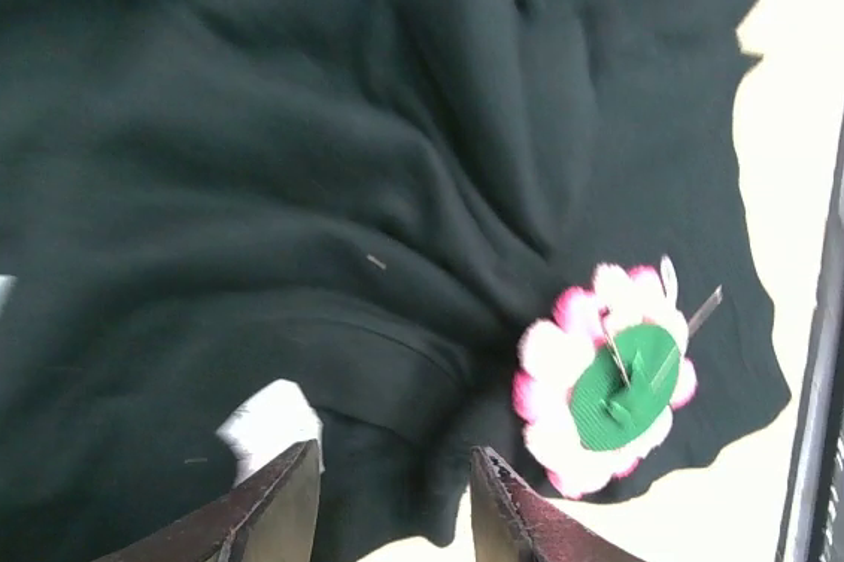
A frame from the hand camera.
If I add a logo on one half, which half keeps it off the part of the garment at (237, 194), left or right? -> right
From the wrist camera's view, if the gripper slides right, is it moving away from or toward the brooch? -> toward
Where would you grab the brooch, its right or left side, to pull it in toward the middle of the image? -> left
